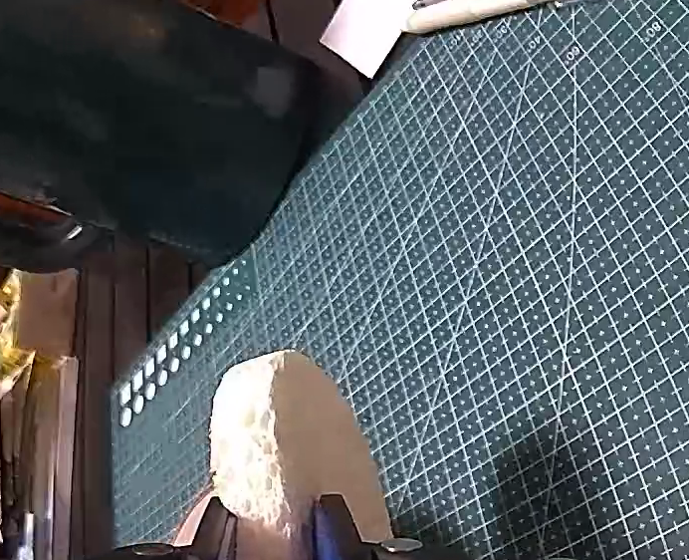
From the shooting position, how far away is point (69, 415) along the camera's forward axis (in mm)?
555

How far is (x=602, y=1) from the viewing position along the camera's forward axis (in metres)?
0.24

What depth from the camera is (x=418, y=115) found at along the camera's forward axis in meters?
0.32

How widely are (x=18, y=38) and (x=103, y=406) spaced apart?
0.29m

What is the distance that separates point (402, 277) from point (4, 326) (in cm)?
42.5

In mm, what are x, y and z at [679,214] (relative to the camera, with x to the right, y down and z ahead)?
(98, -20, 201)

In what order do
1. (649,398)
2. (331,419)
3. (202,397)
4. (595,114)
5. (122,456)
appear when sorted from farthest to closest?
(122,456)
(202,397)
(595,114)
(649,398)
(331,419)

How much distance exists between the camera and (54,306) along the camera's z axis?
60.8cm

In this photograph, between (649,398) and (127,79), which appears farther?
(127,79)

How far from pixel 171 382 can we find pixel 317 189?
155 millimetres

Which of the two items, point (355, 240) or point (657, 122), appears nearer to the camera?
point (657, 122)

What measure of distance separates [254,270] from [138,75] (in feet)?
0.39

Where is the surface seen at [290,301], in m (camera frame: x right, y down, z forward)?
(-0.026, 0.010, 0.356)

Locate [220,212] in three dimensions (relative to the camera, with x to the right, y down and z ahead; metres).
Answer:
(-0.065, -0.036, 0.387)

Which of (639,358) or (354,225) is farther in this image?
(354,225)

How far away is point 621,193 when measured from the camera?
0.22 meters

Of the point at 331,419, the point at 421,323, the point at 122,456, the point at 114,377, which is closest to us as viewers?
the point at 331,419

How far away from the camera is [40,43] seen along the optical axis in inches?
12.53

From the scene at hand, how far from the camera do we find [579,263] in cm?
22.7

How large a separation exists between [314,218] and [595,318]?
0.18 metres

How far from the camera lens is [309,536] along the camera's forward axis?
0.12 metres

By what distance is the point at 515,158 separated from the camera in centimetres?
26.2

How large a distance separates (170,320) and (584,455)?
308mm
